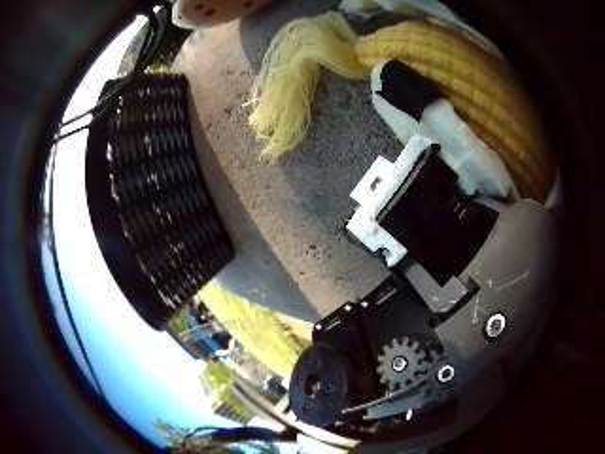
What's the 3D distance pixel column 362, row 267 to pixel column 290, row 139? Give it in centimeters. ~10.2 centimeters
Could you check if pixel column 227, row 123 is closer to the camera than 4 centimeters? no
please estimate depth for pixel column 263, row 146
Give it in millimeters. Looks like 96 millimeters.
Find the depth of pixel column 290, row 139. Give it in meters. Depth: 0.080 meters.
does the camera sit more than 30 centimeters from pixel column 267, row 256 no
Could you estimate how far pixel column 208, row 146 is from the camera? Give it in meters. About 0.127 meters from the camera.
